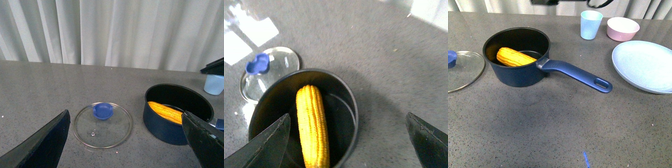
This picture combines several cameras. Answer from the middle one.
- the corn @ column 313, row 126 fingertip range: 14.8 cm
